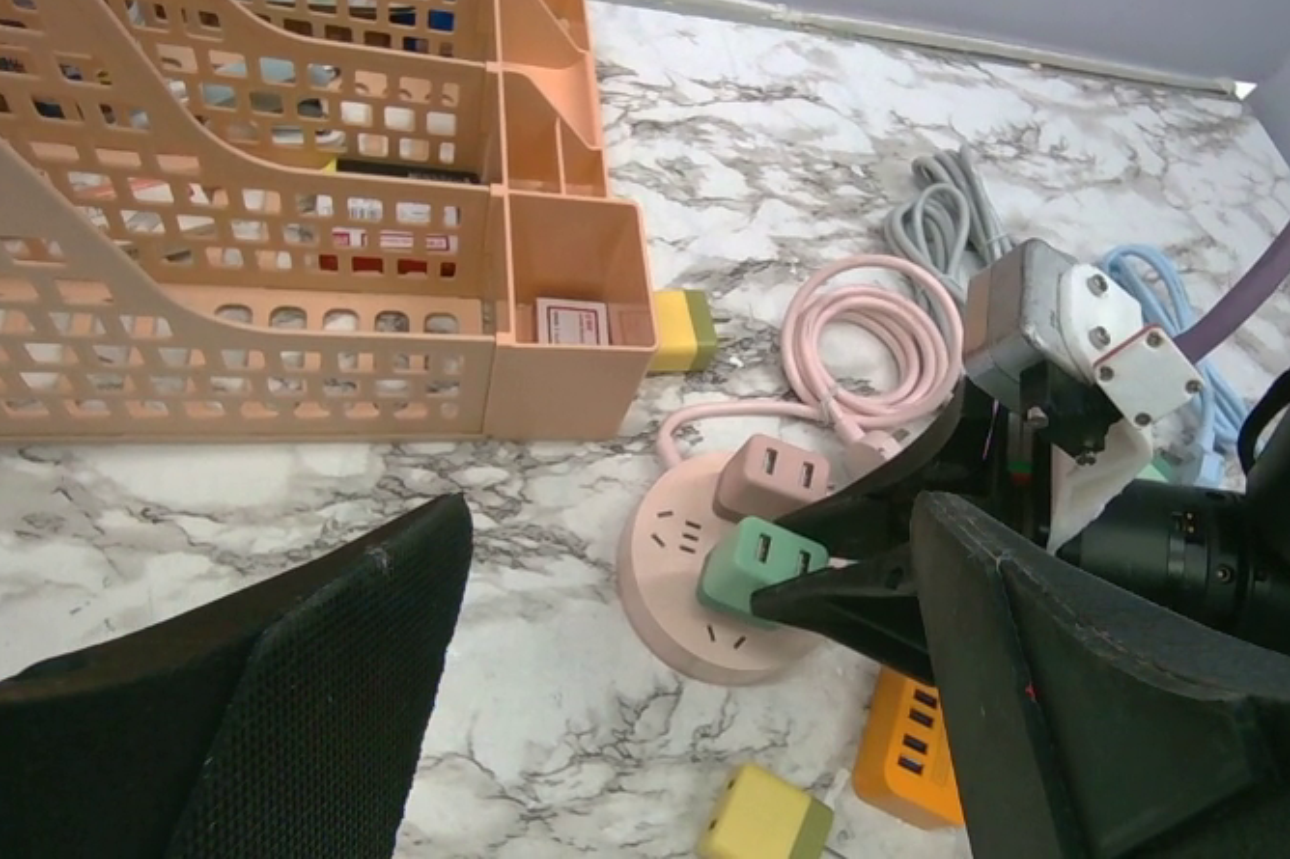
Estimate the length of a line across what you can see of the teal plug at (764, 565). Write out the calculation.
Real span ≈ 4.1 cm
Endpoints: (742, 618), (781, 528)
Apparent span = sqrt((781 - 742)^2 + (618 - 528)^2) = 98 px
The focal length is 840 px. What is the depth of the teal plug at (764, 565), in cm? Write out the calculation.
Distance from the camera = focal length * real span / apparent span = 840 * 4.1 / 98 = 35.1 cm
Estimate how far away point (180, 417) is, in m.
0.349
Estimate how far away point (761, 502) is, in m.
0.371
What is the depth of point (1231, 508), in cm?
26.6
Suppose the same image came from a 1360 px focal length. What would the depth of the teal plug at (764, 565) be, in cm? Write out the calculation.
Distance from the camera = focal length * real span / apparent span = 1360 * 4.1 / 98 = 56.9 cm
